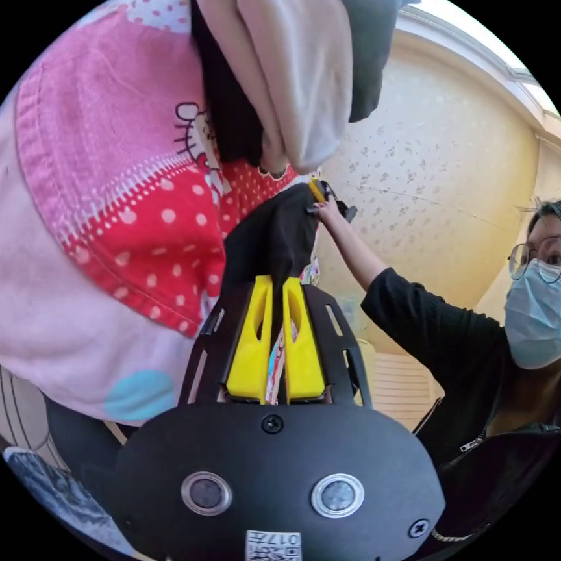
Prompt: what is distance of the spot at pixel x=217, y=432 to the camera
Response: 4.2 centimetres.

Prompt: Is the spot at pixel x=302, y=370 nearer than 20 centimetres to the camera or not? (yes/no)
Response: Yes.

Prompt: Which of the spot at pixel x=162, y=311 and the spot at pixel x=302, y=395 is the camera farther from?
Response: The spot at pixel x=162, y=311.

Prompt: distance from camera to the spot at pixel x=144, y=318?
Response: 9.2 centimetres.

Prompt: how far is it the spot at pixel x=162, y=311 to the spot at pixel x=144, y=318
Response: 1.2 centimetres.

